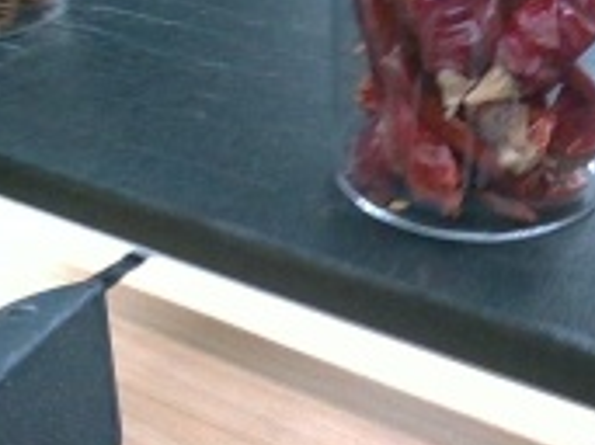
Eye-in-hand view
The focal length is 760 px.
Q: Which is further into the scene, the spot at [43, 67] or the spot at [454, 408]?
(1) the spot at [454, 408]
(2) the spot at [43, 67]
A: 1
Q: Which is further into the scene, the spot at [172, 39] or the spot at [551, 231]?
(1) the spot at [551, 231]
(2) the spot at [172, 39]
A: 2
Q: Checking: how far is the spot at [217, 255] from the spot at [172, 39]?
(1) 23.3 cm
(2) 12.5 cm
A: 2
